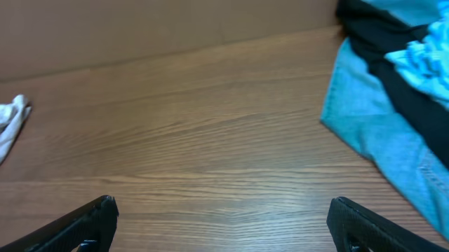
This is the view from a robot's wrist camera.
**Question:** How far are you from the blue garment at (360, 116)? Measure from the fingertips. Measure in metres.
**Answer:** 0.388

